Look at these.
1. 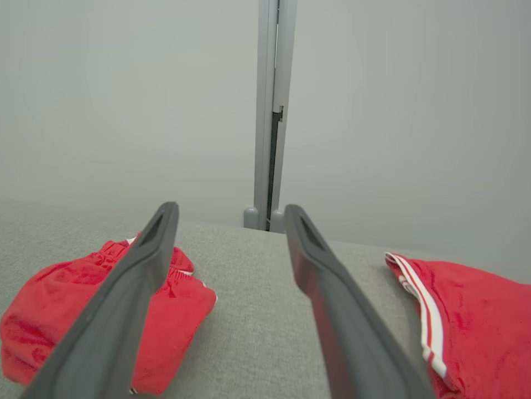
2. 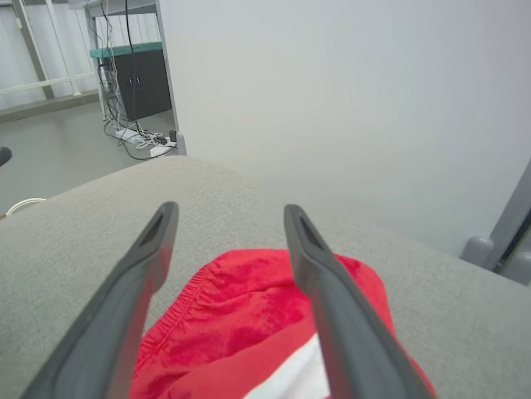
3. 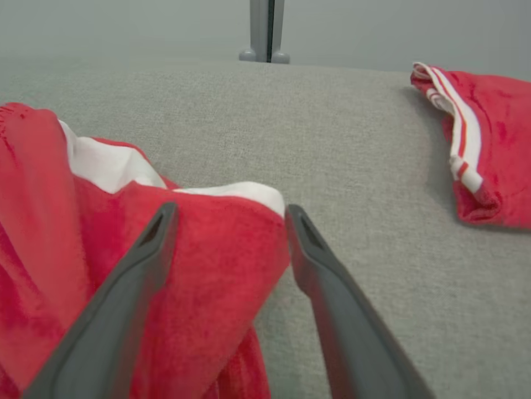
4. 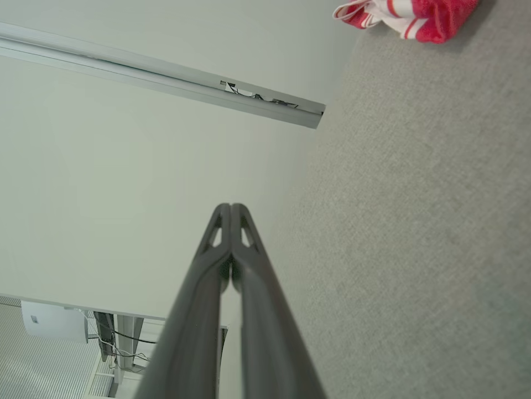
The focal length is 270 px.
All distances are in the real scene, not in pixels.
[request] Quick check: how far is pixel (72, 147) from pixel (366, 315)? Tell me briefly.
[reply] roughly 31 inches
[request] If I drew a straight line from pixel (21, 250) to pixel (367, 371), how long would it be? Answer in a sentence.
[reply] I get 46 inches.
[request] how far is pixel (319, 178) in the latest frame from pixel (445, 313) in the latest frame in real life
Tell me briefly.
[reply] Around 8 inches.
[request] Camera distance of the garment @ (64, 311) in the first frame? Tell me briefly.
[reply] Depth: 7 inches.
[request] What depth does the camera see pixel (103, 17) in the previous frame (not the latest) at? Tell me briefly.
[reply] 22 inches from the camera.
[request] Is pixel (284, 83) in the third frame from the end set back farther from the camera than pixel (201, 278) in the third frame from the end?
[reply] yes
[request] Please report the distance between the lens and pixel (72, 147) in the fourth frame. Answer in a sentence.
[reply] The camera is 26 inches from pixel (72, 147) in the fourth frame.
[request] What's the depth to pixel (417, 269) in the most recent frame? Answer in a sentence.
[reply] Its depth is about 7 inches.
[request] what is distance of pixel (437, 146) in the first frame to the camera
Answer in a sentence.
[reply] It's 23 inches away.
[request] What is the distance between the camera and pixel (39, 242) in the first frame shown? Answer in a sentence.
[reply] I'd say 14 inches.
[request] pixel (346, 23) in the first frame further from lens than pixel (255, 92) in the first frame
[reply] no
